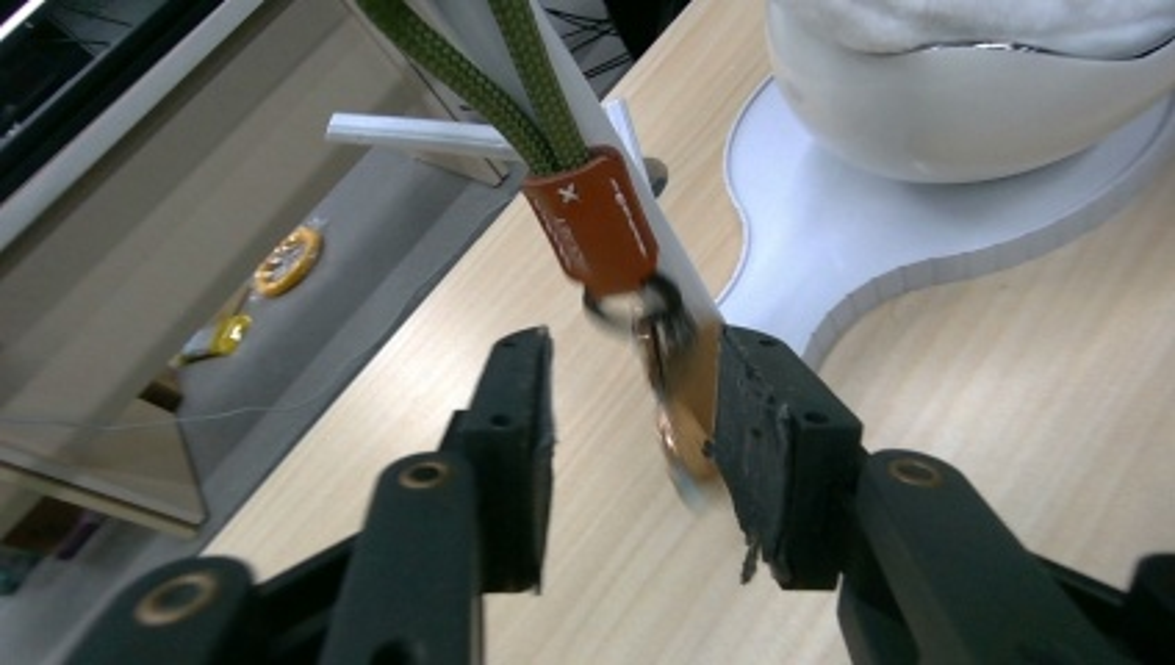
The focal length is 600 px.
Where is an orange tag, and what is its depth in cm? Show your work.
Pixel: (586, 200)
Opposite edges: (555, 246), (638, 208)
Size in pixels = √((638 − 555)² + (246 − 208)²) = 91 px
Actual size ≈ 2.2 cm
Distance from the camera = focal length × actual size / size in pixels = 600 × 2.2 / 91 = 14.5 cm
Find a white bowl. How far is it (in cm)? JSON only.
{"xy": [943, 114], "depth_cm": 17.6}
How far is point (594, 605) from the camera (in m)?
0.218
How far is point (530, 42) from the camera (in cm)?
12.0
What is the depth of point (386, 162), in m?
2.063
